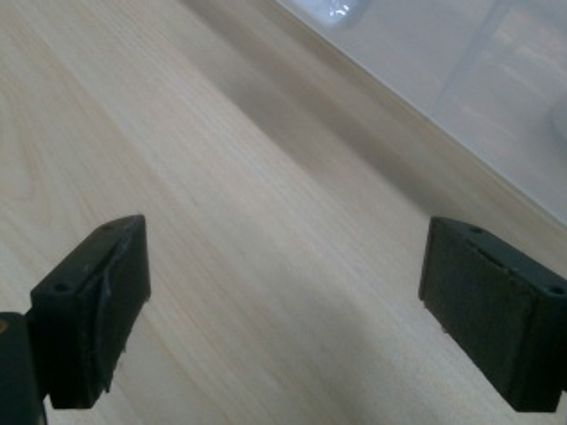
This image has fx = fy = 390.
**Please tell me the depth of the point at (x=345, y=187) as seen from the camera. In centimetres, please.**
The depth is 15.8 centimetres.

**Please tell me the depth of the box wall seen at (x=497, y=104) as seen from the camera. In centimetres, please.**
The depth is 17.9 centimetres.

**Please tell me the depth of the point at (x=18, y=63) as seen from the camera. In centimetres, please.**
The depth is 17.5 centimetres.

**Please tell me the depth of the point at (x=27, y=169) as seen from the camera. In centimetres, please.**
The depth is 15.2 centimetres.

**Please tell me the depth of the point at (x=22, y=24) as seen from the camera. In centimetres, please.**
The depth is 18.5 centimetres.

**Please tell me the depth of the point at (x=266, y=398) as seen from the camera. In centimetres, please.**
The depth is 12.6 centimetres.

